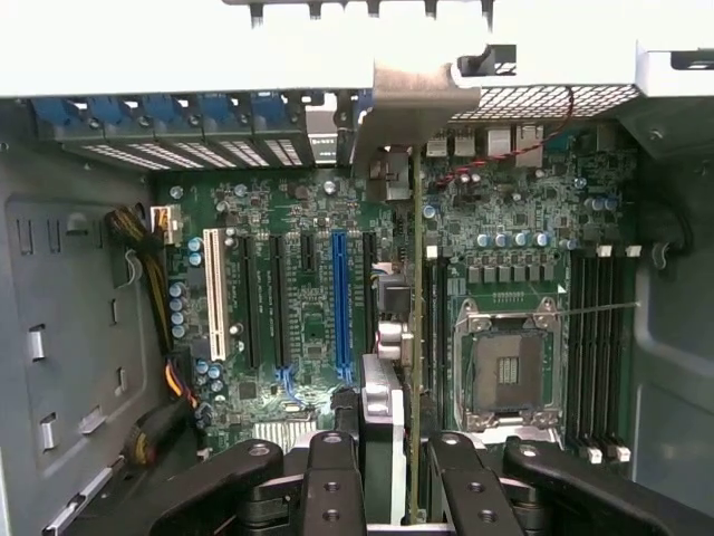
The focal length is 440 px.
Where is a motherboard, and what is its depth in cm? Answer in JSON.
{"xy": [291, 265], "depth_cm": 29.5}
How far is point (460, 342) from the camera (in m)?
0.30
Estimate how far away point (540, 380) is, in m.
0.31
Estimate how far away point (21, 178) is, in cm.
16.9
